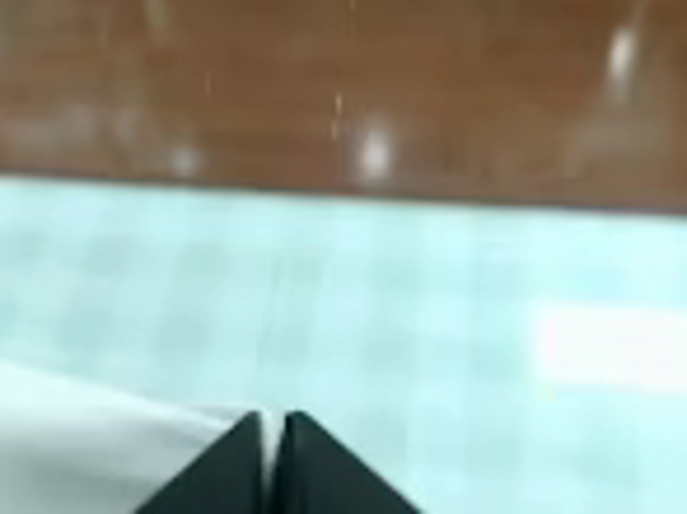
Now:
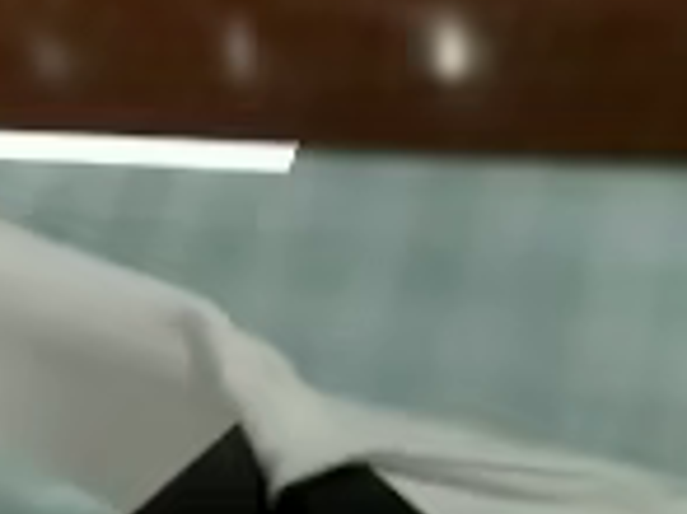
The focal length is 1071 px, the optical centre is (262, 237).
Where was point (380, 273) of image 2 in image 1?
[157, 274]
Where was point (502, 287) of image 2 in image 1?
[252, 282]
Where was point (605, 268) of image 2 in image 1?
[325, 269]
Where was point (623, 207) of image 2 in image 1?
[335, 230]
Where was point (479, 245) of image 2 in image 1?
[233, 255]
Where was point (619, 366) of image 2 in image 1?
[339, 332]
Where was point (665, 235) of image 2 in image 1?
[365, 247]
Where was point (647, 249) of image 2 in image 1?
[353, 256]
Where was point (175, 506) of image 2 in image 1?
on the gripper
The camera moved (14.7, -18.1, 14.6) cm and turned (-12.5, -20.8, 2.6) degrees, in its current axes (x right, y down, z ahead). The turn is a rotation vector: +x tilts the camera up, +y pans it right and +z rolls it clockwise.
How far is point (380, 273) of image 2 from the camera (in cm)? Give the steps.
Same point in image 1: (157, 274)
Lens distortion: small
Corrected for the turn = (157, 274) rotated by (12.5, 20.8, -2.6) degrees = (552, 29)
Parallax in y = 29 - 273 = -244 px
Pixels from centre = 29 - 237 = -208 px
Depth = (focal length * move down - pixels from centre * move ahead) / parallax = (1071 * (-18.1) - (-208) * 14.6) / (-244) = (-19385.1 - (-3036.8)) / (-244) = -16348.3 / (-244) = 67.0 cm
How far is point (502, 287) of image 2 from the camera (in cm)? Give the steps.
Same point in image 1: (252, 282)
Lens distortion: small
Corrected for the turn = (252, 282) rotated by (12.5, 20.8, -2.6) degrees = (659, 30)
Parallax in y = 30 - 287 = -257 px
Pixels from centre = 30 - 237 = -207 px
Depth = (focal length * move down - pixels from centre * move ahead) / parallax = (1071 * (-18.1) - (-207) * 14.6) / (-257) = (-19385.1 - (-3022.2)) / (-257) = -16362.9 / (-257) = 63.7 cm
